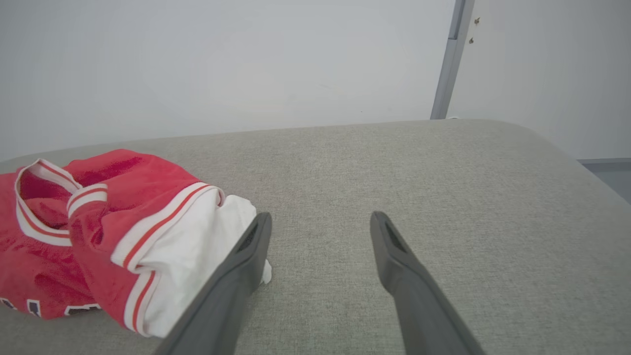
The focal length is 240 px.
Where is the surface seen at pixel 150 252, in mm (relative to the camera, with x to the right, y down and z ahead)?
(-104, 48, 155)

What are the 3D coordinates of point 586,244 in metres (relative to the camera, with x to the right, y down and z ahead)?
(0.239, 0.059, 0.205)

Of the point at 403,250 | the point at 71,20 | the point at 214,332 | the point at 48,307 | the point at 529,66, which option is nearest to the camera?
the point at 214,332

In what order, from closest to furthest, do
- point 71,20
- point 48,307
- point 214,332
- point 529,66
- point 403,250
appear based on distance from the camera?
point 214,332
point 403,250
point 48,307
point 71,20
point 529,66

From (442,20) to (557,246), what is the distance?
45.5cm

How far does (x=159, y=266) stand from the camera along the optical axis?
0.156 meters

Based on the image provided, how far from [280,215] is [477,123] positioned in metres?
0.374

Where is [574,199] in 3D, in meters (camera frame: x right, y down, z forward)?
(0.273, 0.023, 0.248)

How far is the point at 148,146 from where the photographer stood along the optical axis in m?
0.419

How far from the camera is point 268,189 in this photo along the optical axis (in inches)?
11.33

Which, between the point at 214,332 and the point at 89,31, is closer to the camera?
the point at 214,332

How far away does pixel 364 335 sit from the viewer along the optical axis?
17.1 cm

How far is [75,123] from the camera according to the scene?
1.872 feet

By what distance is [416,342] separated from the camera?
61 mm

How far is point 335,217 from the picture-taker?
9.78 inches

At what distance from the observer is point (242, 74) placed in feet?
1.718

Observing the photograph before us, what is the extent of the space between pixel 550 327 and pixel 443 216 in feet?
0.359

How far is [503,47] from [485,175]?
0.467 meters

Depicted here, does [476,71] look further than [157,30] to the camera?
Yes

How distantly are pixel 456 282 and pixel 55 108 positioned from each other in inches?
32.73

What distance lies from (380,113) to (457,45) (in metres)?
0.225

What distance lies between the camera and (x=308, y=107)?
22.60 inches

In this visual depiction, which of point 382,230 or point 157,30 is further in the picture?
point 157,30
